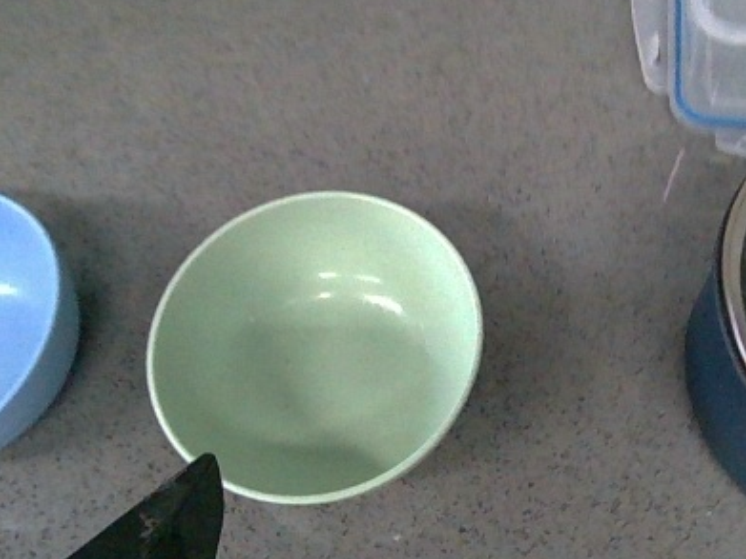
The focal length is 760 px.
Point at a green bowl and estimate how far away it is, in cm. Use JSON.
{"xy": [313, 353], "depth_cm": 35.7}
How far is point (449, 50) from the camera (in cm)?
44.0
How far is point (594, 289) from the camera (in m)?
0.366
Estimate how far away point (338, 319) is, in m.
0.360
